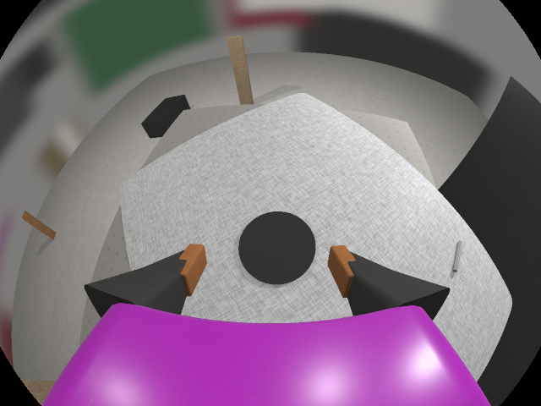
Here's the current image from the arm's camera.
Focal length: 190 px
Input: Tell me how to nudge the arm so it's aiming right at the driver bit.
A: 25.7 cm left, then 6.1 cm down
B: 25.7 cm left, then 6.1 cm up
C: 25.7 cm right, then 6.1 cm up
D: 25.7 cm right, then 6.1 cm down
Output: D: 25.7 cm right, then 6.1 cm down
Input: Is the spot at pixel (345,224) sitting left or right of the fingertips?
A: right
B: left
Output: A: right
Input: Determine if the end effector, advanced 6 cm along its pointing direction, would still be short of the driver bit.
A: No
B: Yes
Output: A: No
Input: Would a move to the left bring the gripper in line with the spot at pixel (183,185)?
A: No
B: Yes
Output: B: Yes
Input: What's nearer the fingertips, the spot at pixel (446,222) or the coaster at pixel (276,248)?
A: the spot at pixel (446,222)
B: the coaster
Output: B: the coaster
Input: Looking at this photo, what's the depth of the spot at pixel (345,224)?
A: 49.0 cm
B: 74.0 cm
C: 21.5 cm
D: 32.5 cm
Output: C: 21.5 cm
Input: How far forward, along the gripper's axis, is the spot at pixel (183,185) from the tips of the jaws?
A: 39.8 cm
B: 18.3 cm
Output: B: 18.3 cm
